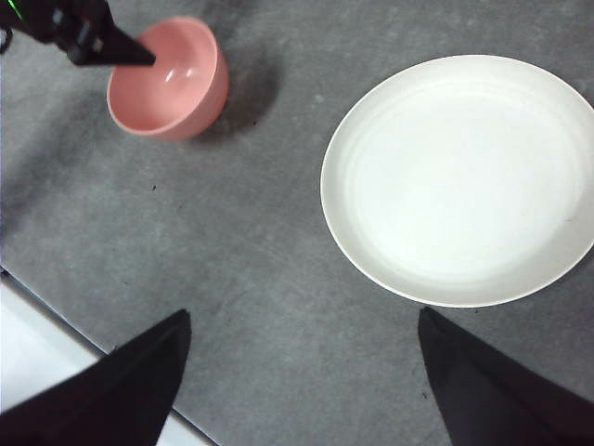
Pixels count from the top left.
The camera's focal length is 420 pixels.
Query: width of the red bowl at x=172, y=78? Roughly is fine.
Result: About 12cm
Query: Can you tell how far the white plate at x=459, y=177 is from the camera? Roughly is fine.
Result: About 33cm
